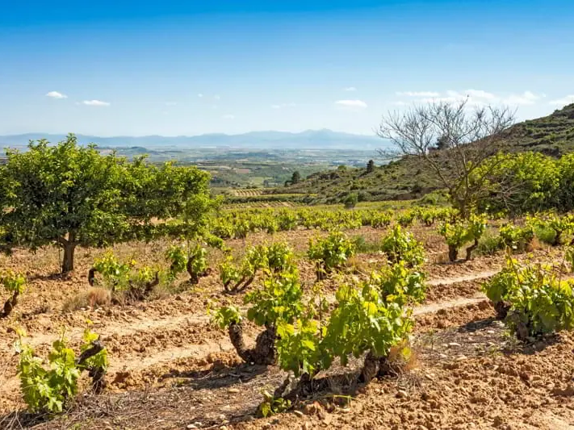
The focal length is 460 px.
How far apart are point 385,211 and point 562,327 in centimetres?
2697

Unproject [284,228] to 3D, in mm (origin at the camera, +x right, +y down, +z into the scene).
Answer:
(-138, 784, 26063)

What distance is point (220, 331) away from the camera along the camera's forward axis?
734 centimetres

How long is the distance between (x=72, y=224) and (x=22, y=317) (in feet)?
16.5

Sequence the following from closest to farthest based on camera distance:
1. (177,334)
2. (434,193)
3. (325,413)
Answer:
1. (325,413)
2. (177,334)
3. (434,193)

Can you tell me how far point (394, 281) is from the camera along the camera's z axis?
22.5 feet

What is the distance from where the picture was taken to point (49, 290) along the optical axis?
10551mm

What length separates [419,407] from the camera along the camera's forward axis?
14.6ft

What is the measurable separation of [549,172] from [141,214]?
20051 millimetres

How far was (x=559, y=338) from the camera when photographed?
593 centimetres

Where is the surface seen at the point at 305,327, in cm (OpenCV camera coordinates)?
(19, 116, 469)

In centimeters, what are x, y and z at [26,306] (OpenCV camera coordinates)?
(-511, 180, 897)

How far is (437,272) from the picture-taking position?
1096 cm

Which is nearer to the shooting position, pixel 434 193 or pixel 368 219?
pixel 368 219

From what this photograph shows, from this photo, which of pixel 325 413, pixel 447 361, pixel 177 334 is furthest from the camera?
pixel 177 334

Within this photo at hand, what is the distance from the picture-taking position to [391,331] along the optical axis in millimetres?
4679

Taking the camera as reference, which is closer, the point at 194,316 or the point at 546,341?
the point at 546,341

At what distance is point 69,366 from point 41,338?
3216mm

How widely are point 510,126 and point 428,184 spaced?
105 ft

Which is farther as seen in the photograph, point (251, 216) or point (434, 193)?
point (434, 193)

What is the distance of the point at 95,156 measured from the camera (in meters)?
13.5

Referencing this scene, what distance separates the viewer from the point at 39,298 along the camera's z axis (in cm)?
975

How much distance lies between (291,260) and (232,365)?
3997mm
